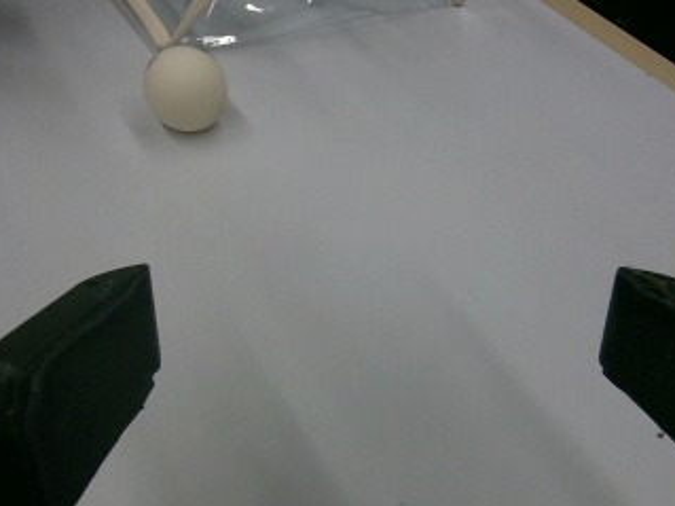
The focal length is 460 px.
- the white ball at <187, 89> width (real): 1.4 inches
